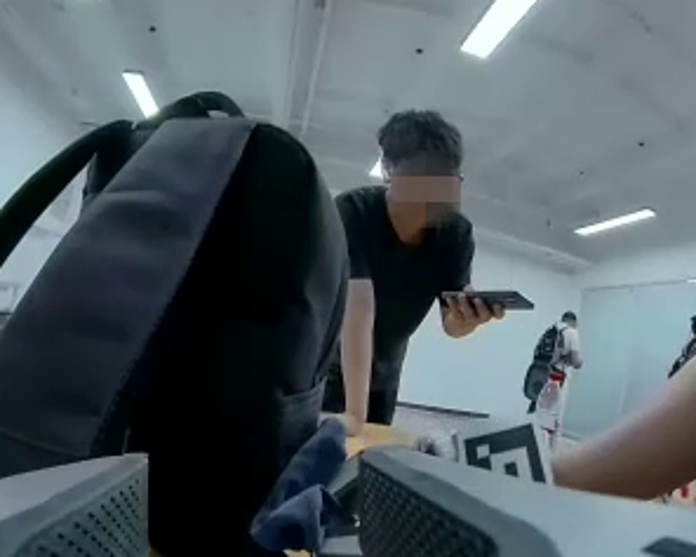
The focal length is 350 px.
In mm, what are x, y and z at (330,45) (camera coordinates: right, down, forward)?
(-77, -2285, 3180)

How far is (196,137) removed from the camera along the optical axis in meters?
0.223

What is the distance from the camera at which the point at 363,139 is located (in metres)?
4.970

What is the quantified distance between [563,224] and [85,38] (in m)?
6.955

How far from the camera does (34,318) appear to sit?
0.127 meters

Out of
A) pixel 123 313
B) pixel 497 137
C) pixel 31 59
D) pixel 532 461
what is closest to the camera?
pixel 123 313

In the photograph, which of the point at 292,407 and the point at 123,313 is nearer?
the point at 123,313

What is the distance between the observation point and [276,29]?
2724 mm

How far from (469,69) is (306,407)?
3993 mm

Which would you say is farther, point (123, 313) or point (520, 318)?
point (520, 318)

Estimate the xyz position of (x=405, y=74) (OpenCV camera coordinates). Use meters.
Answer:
(0.679, -2.129, 3.539)

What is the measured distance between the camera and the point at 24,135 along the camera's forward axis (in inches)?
107.12

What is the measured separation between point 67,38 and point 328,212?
4.271 meters

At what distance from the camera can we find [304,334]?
27.2 cm

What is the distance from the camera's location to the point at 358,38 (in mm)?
3073

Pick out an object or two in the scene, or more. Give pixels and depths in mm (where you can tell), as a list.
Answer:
- backpack (184, 344): 241 mm
- cloth (299, 494)

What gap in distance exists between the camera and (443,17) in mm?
2742

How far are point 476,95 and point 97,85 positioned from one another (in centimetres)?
441.8
